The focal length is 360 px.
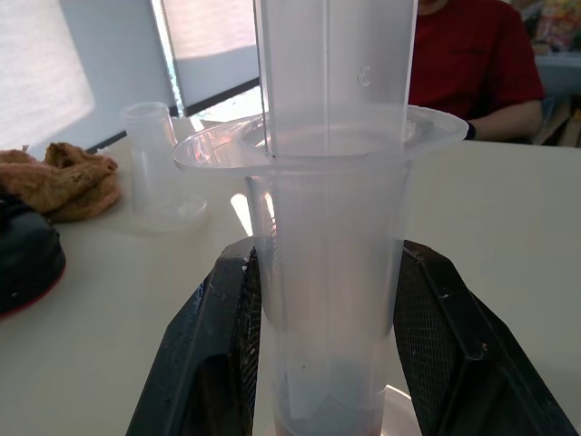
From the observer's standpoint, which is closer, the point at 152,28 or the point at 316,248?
the point at 316,248

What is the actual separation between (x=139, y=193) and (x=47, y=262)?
113mm

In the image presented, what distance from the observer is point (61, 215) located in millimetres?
434

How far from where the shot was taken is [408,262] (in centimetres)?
8.1

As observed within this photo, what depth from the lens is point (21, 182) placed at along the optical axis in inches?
15.68

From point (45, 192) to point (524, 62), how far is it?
1.003 metres

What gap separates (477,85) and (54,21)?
3.141 ft

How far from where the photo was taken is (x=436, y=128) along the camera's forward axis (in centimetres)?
7.8

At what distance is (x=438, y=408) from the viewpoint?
0.213 feet

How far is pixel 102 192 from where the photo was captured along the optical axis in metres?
0.457

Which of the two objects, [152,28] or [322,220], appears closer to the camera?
[322,220]

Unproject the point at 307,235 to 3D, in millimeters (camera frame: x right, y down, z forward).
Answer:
(4, 3, 76)

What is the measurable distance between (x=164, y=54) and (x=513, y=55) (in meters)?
0.869

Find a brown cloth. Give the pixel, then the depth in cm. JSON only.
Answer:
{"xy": [69, 178], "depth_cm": 43.3}

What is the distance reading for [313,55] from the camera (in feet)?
0.214

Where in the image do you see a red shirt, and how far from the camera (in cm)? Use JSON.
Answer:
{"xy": [473, 54], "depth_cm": 84.6}

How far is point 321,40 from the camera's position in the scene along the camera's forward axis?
0.210ft

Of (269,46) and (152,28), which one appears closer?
(269,46)

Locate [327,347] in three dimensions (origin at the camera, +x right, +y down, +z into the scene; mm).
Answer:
(9, 31, 87)
